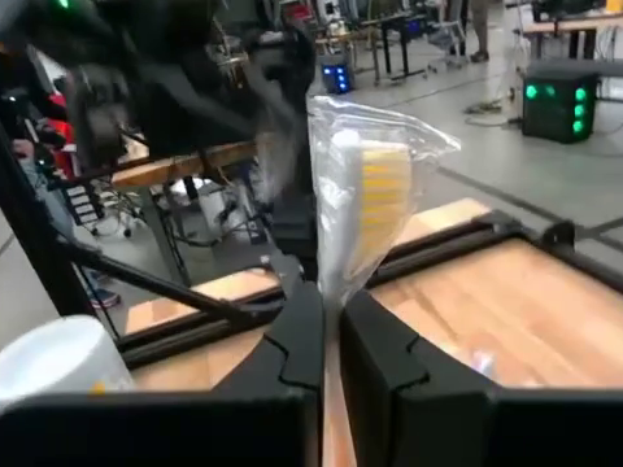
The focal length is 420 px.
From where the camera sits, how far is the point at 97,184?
1.814 metres

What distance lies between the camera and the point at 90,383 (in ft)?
1.143

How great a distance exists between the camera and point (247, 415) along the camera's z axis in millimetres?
34

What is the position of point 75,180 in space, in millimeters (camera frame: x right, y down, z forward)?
(-1017, -227, 1764)

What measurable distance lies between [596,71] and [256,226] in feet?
8.691

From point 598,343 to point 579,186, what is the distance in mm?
2566

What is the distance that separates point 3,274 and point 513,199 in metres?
3.700

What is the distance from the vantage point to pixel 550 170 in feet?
9.708

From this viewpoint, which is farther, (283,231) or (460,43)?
(460,43)

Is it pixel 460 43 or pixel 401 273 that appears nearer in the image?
pixel 401 273

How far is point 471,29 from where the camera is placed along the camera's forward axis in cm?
571.2

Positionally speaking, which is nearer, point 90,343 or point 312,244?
point 90,343

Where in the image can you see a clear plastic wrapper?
[362,195]

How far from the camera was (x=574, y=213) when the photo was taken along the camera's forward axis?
2.426 metres

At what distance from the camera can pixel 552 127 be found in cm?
333.7

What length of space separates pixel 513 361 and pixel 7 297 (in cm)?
321.7

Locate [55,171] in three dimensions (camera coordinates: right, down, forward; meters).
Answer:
(-1.115, -0.268, 1.771)

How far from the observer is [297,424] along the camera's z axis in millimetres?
35
